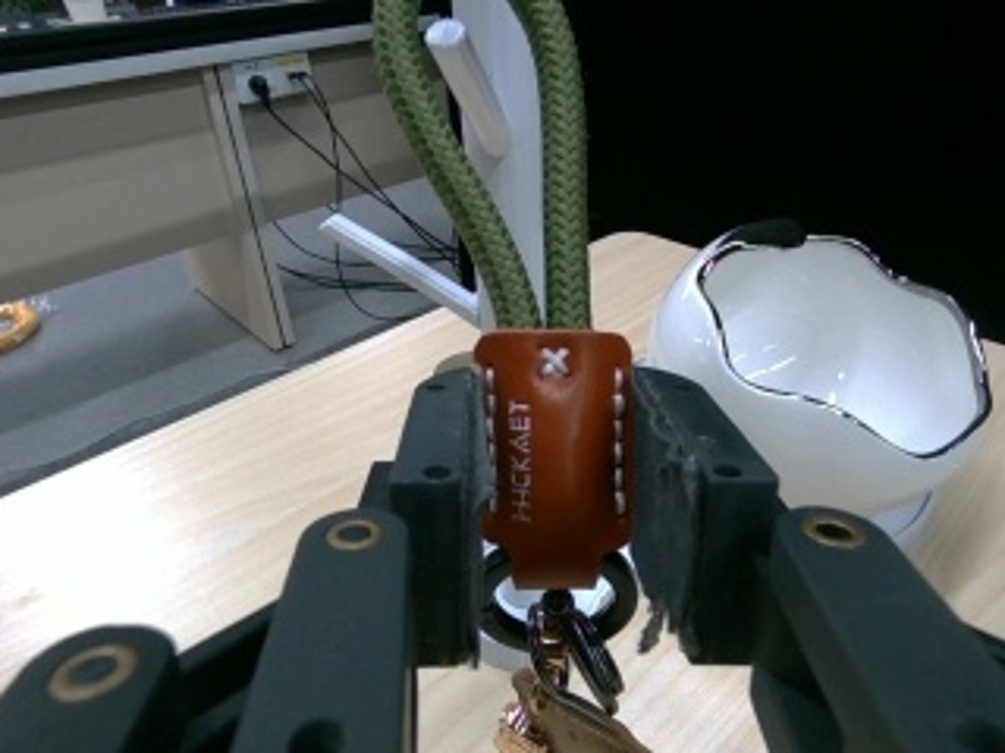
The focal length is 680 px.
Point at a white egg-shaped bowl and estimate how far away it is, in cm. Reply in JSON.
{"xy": [843, 362], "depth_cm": 32.4}
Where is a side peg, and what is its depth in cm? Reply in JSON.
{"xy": [469, 73], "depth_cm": 14.0}
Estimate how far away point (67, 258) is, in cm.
129.9
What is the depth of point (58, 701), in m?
0.05
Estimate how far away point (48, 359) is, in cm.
170.9
